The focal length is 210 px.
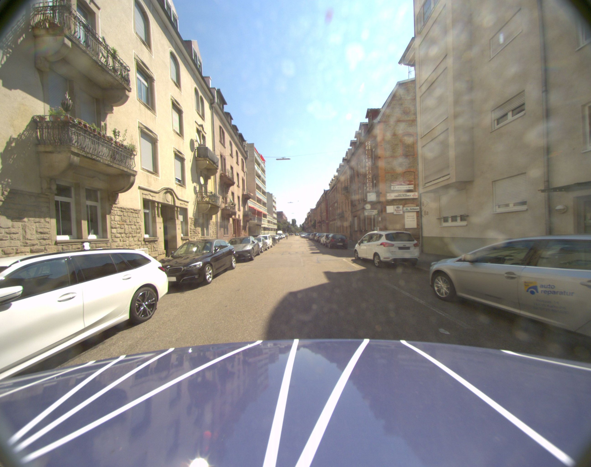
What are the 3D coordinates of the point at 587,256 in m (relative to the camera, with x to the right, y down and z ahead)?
(3.44, 0.24, 2.46)

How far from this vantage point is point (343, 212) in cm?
3703

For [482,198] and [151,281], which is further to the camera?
[482,198]

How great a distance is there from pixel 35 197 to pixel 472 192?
15751mm

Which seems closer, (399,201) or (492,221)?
(492,221)

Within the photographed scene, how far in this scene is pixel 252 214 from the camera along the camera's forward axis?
35212 mm

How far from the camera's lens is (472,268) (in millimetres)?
3748

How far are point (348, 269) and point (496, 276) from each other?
239 inches

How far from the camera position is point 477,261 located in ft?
12.6

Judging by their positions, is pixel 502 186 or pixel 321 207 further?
pixel 321 207

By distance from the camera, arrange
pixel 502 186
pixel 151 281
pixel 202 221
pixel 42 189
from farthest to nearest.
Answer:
1. pixel 202 221
2. pixel 502 186
3. pixel 42 189
4. pixel 151 281

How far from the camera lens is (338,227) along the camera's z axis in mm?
43103

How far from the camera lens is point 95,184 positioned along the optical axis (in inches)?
316

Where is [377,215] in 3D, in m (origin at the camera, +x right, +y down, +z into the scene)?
(7.86, -1.99, 20.18)

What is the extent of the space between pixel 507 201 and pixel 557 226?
1842mm

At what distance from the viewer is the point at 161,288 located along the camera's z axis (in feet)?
15.1

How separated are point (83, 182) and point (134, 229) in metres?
2.88

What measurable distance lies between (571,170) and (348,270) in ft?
23.5

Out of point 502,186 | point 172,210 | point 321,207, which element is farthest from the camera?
point 321,207

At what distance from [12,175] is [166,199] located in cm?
695

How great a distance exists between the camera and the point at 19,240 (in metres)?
5.74

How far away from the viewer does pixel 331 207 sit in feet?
169

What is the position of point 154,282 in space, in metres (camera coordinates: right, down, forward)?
(-3.03, 0.99, 4.41)
